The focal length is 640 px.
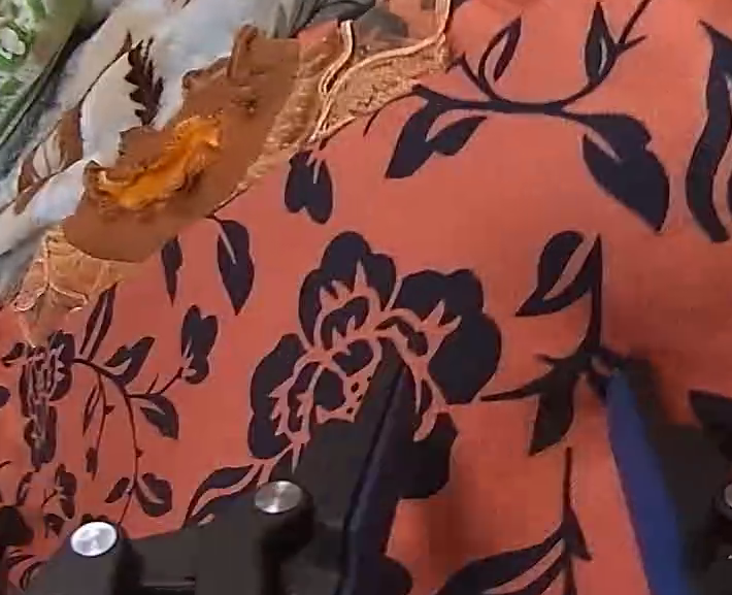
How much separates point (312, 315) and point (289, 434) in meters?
0.034

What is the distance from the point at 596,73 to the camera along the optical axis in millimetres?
125

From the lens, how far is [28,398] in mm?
291

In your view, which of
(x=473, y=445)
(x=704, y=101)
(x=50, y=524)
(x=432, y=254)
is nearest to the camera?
(x=704, y=101)

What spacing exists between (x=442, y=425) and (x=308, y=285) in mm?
64

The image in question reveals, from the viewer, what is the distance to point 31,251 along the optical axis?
0.390m

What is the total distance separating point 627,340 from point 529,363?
0.071 ft

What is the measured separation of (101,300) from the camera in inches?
10.28

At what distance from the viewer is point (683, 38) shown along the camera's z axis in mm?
110

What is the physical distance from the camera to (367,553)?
0.255 ft

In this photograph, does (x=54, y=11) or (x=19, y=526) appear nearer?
(x=19, y=526)

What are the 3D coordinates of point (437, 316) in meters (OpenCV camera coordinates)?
(0.016, 0.004, 0.145)

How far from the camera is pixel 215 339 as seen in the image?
0.203 meters

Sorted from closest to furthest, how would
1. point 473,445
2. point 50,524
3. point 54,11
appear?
point 473,445 → point 50,524 → point 54,11

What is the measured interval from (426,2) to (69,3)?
37.6 centimetres

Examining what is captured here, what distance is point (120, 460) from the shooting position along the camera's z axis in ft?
0.728

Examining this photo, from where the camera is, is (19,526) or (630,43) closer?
(630,43)

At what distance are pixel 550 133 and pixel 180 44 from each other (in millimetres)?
244

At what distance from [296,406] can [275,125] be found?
4.17 inches

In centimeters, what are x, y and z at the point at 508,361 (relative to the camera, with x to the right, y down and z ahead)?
(2.9, 1.3, 12.7)

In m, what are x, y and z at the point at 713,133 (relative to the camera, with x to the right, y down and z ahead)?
(0.063, -0.029, 0.101)

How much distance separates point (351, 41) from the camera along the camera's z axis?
0.210 metres

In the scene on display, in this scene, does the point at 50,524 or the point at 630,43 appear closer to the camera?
the point at 630,43
